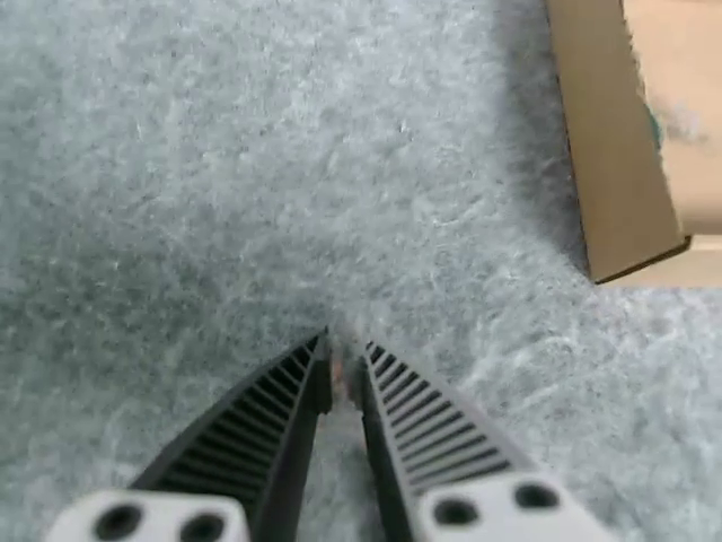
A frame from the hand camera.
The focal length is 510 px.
* **farther one between point (573, 68) and point (425, 338):** point (573, 68)
* **camera depth of point (177, 104):** 20.1 cm
* **spatial distance point (571, 29) to point (380, 211):** 11.5 cm
* **measured depth of point (105, 97):** 19.8 cm
